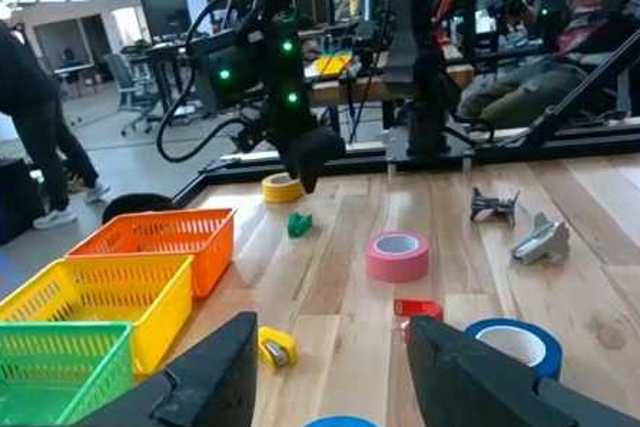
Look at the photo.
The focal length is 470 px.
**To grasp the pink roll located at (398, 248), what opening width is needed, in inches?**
2.3 in.

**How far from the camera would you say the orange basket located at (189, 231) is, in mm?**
537 mm.

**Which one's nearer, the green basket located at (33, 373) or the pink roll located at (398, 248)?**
The green basket.

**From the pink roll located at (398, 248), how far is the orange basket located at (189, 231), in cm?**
23.8 cm.

